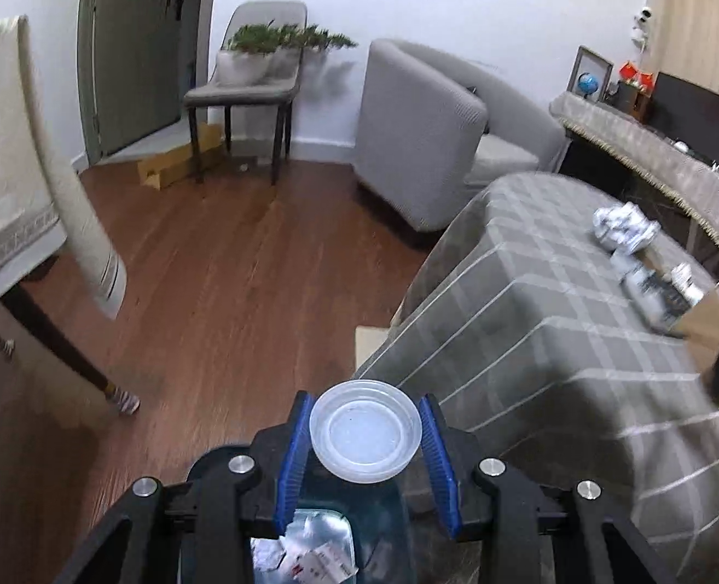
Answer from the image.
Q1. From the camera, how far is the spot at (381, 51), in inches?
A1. That's 35.8 in.

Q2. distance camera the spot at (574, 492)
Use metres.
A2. The depth is 0.059 m.

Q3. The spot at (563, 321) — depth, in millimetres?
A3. Depth: 155 mm.

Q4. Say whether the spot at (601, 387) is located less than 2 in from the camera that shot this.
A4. no

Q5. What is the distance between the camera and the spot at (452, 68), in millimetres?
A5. It's about 1178 mm away.

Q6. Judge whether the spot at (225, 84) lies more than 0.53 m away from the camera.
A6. yes

